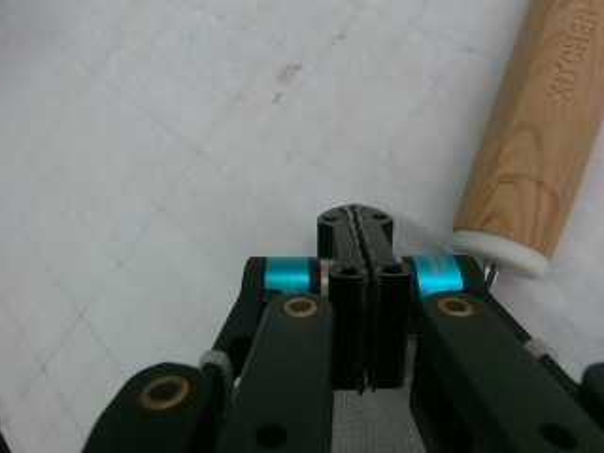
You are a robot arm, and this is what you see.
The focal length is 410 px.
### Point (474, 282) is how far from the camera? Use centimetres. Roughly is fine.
8 cm

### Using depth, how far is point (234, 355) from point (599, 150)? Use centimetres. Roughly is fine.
9 cm

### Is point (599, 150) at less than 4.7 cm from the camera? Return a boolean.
false

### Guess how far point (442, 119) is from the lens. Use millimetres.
112 mm

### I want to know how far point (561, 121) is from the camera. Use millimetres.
91 mm

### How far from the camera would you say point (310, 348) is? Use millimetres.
59 mm

